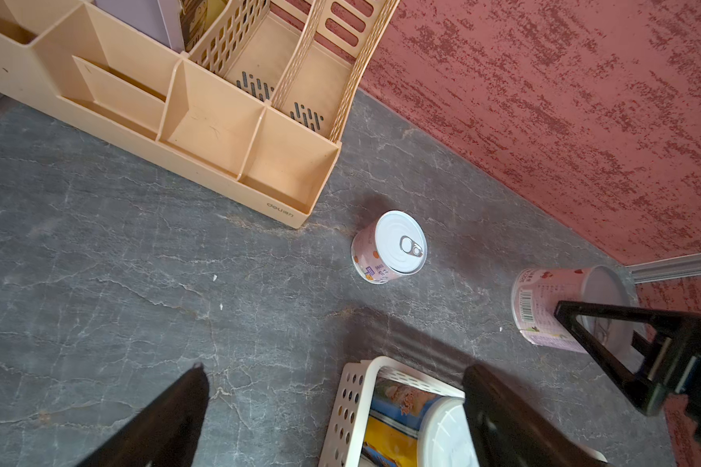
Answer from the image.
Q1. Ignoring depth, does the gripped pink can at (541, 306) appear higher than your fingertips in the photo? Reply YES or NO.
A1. YES

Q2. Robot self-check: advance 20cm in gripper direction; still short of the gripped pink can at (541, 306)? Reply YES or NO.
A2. NO

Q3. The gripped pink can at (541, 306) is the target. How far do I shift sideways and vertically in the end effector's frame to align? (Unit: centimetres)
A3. right by 19.2, down by 8.4

